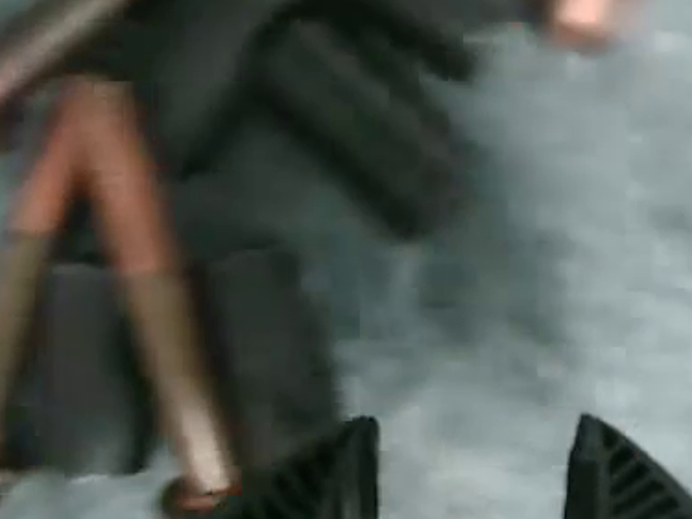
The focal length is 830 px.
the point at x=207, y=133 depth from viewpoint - 13.4 cm
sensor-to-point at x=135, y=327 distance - 13.9 cm
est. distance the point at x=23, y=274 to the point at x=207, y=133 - 3.9 cm
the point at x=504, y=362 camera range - 14.0 cm
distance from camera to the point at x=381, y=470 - 14.4 cm
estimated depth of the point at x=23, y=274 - 14.3 cm
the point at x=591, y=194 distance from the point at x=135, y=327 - 7.8 cm
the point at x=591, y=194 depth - 13.7 cm
